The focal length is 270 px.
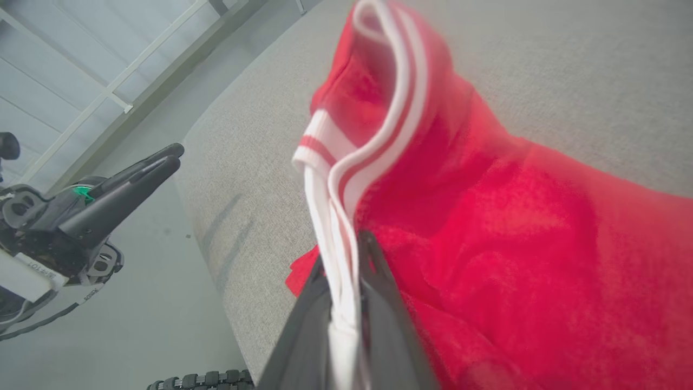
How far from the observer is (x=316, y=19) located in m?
0.390

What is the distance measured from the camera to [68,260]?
177 millimetres

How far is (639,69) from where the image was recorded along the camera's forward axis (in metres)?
0.173

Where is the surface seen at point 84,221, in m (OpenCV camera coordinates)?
(-0.189, 0.003, 0.186)

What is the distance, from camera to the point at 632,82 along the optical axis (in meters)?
0.170

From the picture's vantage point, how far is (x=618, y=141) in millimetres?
155

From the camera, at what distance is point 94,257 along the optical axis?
0.642ft

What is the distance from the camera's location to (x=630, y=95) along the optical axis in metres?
0.166

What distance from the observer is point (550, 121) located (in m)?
0.185

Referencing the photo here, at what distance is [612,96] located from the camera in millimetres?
172

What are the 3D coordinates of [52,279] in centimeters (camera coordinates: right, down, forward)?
(-19.7, 4.2, 17.0)

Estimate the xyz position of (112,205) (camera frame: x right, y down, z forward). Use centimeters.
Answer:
(-17.2, -0.8, 19.3)
